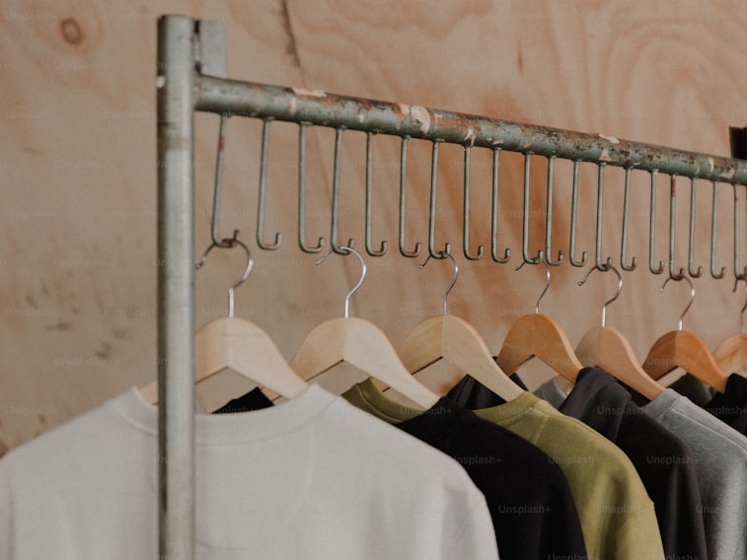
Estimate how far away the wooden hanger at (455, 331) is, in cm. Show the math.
Edges: (446, 255), (520, 395)
Actual size ≈ 18.2 cm
Size in pixels = sqrt((520 - 446)^2 + (395 - 255)^2) = 158 px
Focal length ≈ 2220 px
Depth = focal length * actual size / size in pixels = 2220 * 18.2 / 158 = 255.7 cm
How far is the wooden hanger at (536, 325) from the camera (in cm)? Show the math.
Edges: (543, 264), (570, 384)
Actual size ≈ 14.7 cm
Size in pixels = sqrt((570 - 543)^2 + (384 - 264)^2) = 123 px
Depth = focal length * actual size / size in pixels = 2220 * 14.7 / 123 = 265.3 cm
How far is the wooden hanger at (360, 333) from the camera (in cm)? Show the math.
Edges: (303, 341), (439, 399)
Actual size ≈ 16.1 cm
Size in pixels = sqrt((439 - 303)^2 + (399 - 341)^2) = 148 px
Depth = focal length * actual size / size in pixels = 2220 * 16.1 / 148 = 241.5 cm
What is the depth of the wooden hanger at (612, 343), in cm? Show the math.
Edges: (597, 266), (647, 400)
Actual size ≈ 17.3 cm
Size in pixels = sqrt((647 - 597)^2 + (400 - 266)^2) = 143 px
Depth = focal length * actual size / size in pixels = 2220 * 17.3 / 143 = 268.6 cm
